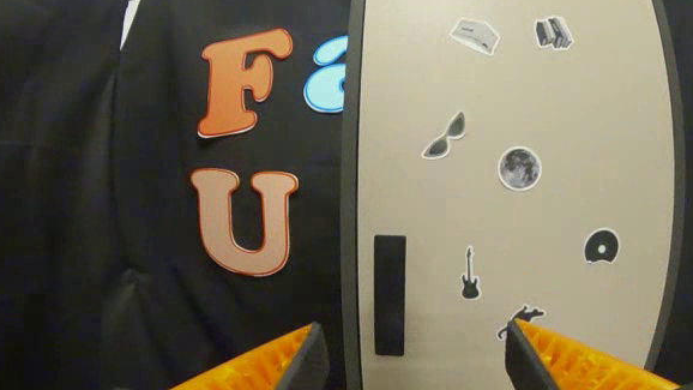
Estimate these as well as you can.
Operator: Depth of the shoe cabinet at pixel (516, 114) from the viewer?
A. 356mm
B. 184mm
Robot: A
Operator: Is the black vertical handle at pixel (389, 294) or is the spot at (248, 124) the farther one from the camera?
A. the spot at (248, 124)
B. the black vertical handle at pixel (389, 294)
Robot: A
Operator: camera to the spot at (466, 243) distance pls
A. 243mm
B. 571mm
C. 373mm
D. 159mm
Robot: C
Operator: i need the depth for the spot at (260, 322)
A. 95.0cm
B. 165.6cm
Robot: A
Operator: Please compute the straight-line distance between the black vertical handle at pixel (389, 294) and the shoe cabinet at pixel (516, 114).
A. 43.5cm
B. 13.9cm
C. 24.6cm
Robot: C
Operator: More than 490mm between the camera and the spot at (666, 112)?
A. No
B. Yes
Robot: A
